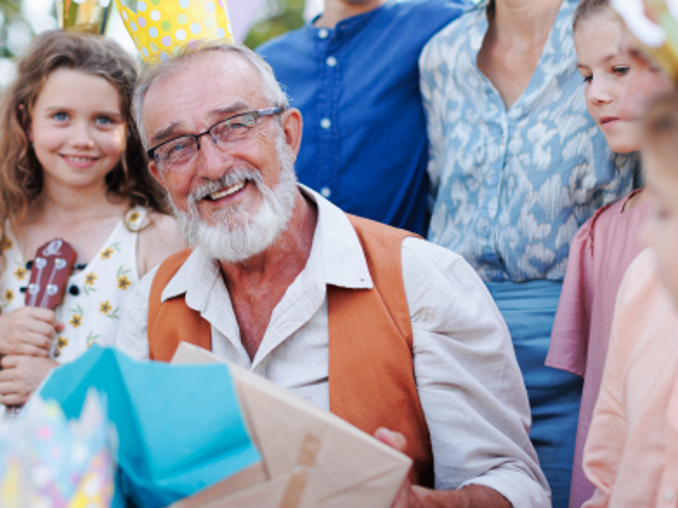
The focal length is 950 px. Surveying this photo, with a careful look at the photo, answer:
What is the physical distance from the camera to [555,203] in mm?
2826

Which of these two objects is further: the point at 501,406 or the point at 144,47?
the point at 144,47

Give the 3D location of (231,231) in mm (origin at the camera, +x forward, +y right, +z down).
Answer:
(2412, -275, -58)

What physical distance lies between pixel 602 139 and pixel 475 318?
2.59 ft

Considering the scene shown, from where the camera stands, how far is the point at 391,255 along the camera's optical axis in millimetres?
2352

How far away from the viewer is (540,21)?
305 centimetres

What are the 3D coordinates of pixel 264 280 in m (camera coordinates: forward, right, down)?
(2.51, -0.20, 0.07)

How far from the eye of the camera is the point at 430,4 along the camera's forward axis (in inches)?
138

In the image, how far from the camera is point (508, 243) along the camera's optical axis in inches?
113

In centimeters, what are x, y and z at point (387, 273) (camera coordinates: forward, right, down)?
(232, 12, 5)

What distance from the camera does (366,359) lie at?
2.23 meters

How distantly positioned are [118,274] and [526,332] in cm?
132

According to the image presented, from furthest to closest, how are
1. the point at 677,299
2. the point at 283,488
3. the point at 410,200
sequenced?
1. the point at 410,200
2. the point at 283,488
3. the point at 677,299

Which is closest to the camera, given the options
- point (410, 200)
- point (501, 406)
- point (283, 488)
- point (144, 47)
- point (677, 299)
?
point (677, 299)

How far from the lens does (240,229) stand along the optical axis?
2403mm

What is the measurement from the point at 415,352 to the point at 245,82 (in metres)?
0.87

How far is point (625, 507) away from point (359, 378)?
2.52 ft

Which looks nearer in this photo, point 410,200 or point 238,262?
point 238,262

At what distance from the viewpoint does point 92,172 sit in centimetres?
320

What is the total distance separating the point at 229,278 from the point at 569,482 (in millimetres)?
1172

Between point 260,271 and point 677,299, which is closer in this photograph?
point 677,299

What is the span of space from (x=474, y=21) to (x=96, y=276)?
152 cm

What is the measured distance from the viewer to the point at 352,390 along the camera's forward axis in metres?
2.21
